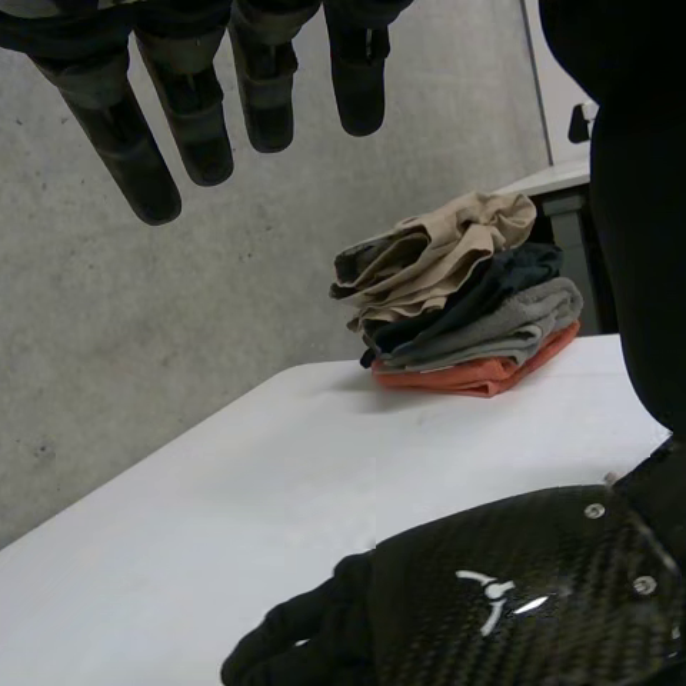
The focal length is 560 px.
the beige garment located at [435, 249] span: 0.253 m
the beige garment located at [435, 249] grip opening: 0.088 m
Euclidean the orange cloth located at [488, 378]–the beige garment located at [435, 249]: 0.154 m
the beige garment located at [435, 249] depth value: 0.598 m
